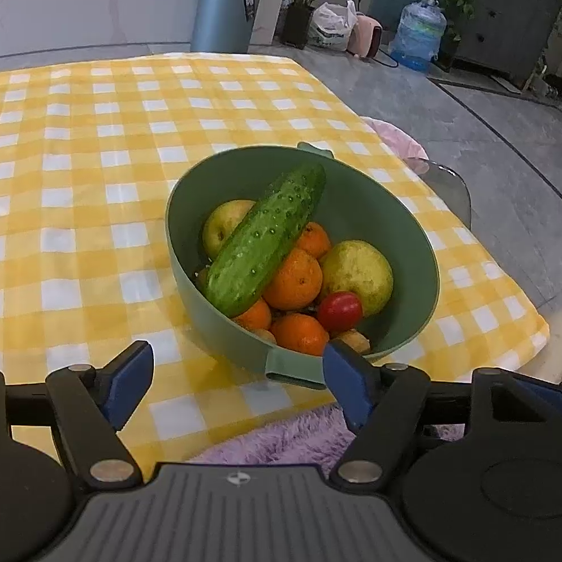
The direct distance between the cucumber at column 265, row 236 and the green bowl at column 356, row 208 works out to 13.0cm.
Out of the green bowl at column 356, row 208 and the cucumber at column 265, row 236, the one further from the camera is the green bowl.
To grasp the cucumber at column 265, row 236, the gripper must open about 3.4cm.
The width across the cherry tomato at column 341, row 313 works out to 3.1cm.
